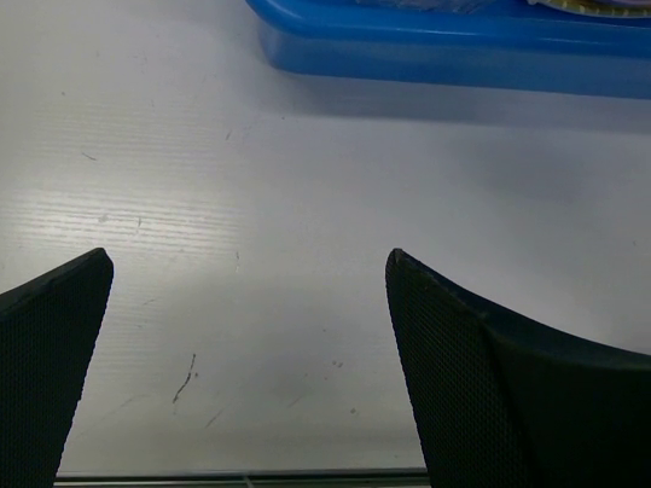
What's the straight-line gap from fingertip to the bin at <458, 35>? Roughly 8.7 in.
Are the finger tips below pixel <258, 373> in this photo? No.
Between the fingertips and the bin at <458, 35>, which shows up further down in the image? The fingertips.
